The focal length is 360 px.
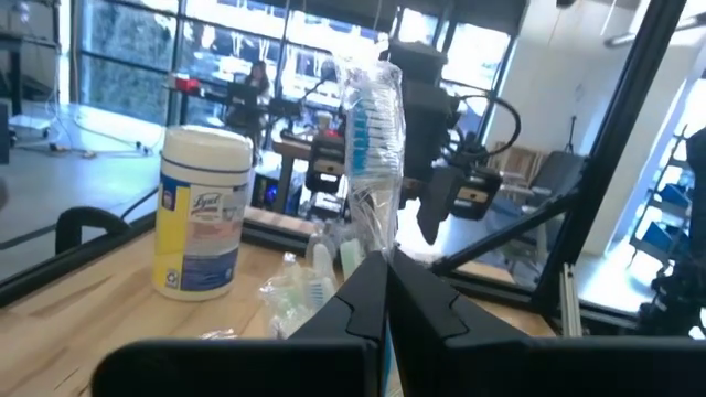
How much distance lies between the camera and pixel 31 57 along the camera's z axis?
11.972 ft

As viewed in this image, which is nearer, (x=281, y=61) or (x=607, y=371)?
(x=607, y=371)

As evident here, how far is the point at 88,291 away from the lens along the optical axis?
437mm

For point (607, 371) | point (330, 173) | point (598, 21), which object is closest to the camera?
point (607, 371)

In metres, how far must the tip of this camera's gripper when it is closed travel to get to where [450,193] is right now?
0.227

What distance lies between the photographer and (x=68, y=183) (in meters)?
2.766

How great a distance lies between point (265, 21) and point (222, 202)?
14.475 ft

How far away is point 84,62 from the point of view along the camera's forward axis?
14.588 ft

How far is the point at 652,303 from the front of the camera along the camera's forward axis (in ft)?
2.261

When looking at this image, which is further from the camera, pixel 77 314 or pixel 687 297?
pixel 687 297

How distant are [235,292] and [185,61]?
4.699 m

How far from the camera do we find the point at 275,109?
3882 mm

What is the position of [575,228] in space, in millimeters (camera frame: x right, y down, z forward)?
(381, 46, 614)

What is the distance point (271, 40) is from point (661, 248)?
4875 mm

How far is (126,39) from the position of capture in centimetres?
436.0

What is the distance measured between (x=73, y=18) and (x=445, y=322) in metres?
5.946

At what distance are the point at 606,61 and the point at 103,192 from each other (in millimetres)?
5153

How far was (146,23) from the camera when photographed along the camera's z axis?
14.148ft

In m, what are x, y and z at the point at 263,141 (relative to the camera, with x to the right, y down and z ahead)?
(-0.990, -0.648, 3.844)

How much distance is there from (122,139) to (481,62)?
14.202ft

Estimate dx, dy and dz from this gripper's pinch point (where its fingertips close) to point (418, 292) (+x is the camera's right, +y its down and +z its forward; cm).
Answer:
(0.3, 0.0, -3.4)

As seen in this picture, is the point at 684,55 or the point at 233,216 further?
the point at 684,55

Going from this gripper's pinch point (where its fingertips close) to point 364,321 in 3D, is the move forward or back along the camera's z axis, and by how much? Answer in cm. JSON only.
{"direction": "back", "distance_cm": 4.6}

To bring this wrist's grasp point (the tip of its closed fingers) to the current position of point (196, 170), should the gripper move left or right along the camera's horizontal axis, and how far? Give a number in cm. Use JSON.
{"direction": "left", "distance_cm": 19.4}

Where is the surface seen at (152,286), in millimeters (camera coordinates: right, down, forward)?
(-271, 113, 475)

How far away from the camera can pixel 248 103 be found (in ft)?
12.756

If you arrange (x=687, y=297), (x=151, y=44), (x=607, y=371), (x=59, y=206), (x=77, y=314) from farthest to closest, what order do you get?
1. (x=151, y=44)
2. (x=59, y=206)
3. (x=687, y=297)
4. (x=77, y=314)
5. (x=607, y=371)
